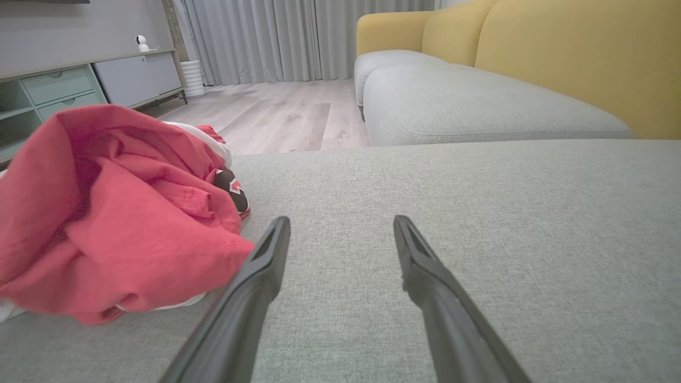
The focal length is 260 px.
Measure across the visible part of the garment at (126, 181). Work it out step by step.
Real span ≈ 12.4 cm
Edges: (126, 108), (126, 310)
Span in the image = 310 - 108 = 202 px
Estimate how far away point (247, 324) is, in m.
0.067
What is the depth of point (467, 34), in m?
1.474
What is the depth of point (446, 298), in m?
0.069
